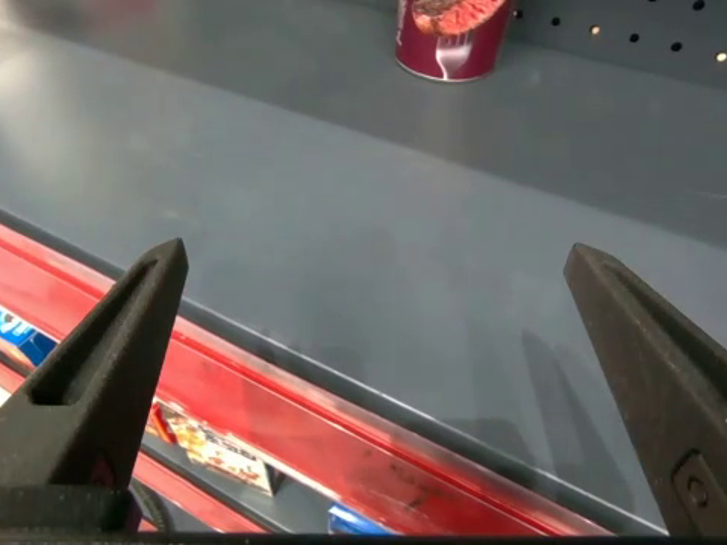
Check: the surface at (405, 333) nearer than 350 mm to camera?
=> Yes
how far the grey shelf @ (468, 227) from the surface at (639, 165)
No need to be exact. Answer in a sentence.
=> The distance from the grey shelf @ (468, 227) to the surface at (639, 165) is 107 mm.
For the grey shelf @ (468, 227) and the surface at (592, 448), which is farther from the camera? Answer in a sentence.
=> Of the pair the grey shelf @ (468, 227) and the surface at (592, 448), the one farther out is the grey shelf @ (468, 227).
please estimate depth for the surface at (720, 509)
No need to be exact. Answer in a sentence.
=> The camera depth at the surface at (720, 509) is 74 mm.
